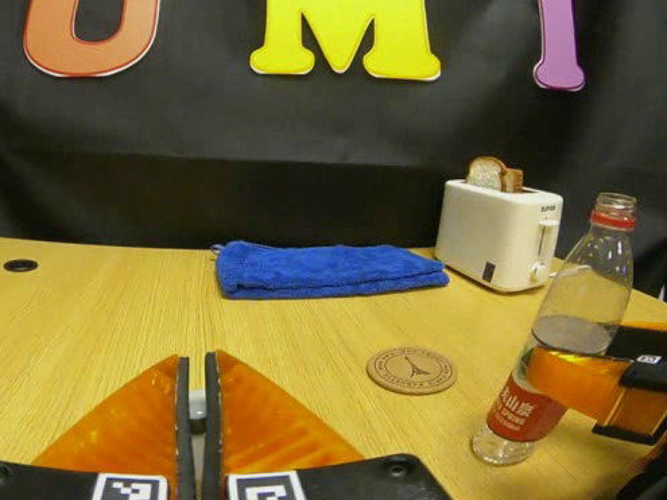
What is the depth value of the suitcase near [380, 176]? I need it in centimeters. not found
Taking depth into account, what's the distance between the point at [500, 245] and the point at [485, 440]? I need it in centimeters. about 38.4 centimetres
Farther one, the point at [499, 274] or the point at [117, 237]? the point at [117, 237]
